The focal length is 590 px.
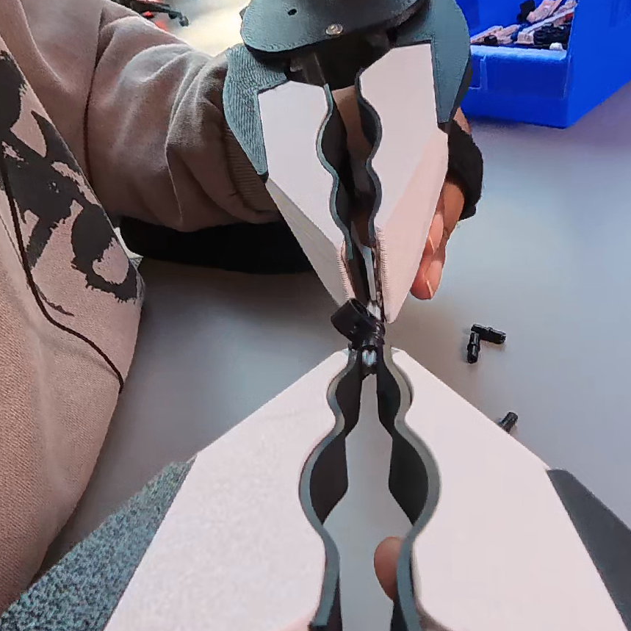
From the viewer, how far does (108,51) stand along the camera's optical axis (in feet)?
1.311

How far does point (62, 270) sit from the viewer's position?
289 millimetres

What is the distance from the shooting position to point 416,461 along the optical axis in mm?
96

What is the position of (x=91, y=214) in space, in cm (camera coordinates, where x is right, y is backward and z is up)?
(-11.3, -32.8, 4.6)

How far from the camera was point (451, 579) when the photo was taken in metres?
0.070

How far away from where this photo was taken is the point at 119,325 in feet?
1.002

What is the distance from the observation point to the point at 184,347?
326 millimetres

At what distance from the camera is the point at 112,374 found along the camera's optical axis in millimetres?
283

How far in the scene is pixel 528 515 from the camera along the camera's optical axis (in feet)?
0.260

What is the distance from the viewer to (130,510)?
86 mm
